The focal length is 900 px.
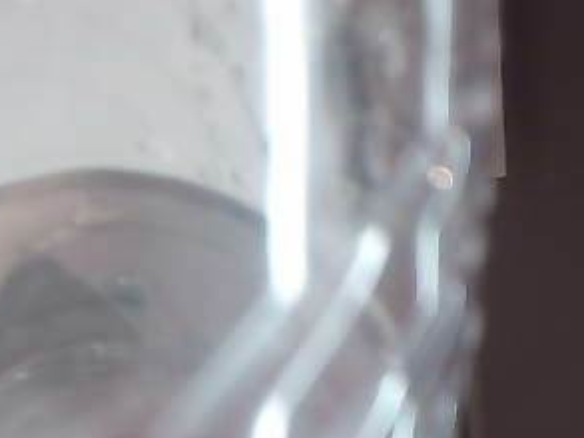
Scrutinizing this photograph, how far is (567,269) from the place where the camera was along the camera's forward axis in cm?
54.2

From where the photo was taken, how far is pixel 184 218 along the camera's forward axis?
34.2 cm

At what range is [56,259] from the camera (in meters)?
0.282

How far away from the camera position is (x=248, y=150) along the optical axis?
0.382 metres

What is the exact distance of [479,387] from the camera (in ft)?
1.929

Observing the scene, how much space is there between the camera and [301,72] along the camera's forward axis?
1.380 feet

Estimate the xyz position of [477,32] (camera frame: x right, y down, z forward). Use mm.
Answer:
(100, -100, 520)

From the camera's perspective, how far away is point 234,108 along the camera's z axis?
375 millimetres

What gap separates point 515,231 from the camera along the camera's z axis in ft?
1.814

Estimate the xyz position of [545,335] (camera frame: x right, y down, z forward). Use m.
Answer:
(0.152, 0.071, 0.559)

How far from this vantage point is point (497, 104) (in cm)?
52.4

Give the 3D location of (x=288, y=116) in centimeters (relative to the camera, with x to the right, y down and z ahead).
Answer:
(-0.2, -4.5, 40.9)
